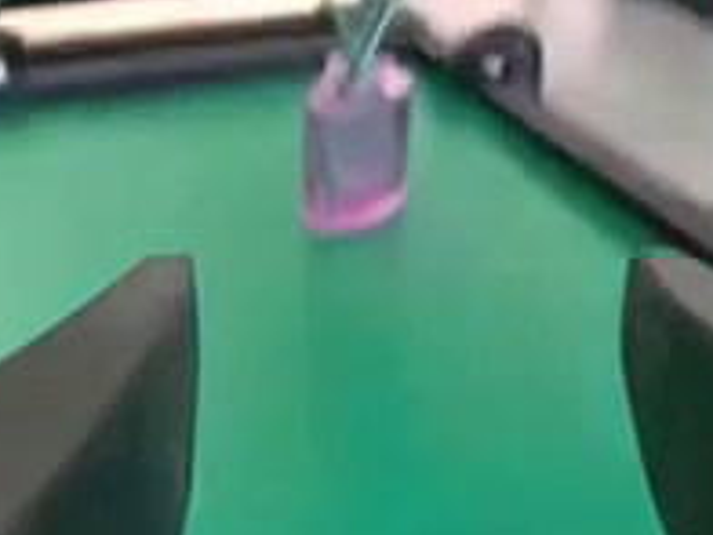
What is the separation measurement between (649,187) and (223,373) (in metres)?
0.267

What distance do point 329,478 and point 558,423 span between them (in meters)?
0.097

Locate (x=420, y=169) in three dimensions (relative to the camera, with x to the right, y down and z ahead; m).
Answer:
(0.036, -0.058, 0.684)

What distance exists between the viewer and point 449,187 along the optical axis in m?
0.666

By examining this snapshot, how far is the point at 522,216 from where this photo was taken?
638 mm

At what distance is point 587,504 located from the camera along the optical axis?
44.4 cm

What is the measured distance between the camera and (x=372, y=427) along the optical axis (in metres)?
0.478

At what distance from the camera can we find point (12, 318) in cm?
53.3

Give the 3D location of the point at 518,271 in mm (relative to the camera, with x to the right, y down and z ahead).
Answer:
(78, 0, 588)

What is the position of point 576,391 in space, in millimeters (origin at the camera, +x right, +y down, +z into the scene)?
(90, 49, 503)

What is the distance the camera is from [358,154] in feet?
1.974

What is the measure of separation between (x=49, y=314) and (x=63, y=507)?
48.8cm

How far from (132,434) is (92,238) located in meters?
0.538

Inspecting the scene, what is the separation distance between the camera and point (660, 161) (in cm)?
267.2

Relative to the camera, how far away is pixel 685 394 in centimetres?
9.6

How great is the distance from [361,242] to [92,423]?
537 mm

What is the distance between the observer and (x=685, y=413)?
96 mm
